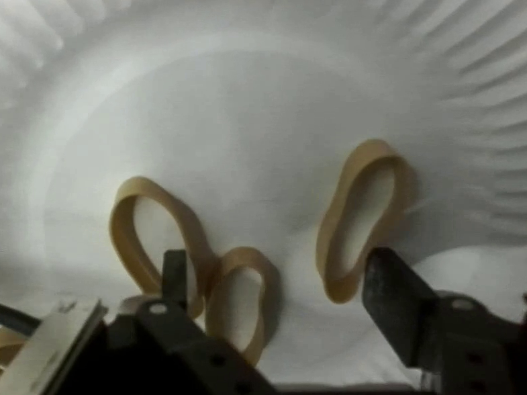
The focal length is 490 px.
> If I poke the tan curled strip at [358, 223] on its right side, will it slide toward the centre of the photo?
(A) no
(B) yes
B
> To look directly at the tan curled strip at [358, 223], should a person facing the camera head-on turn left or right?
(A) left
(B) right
A
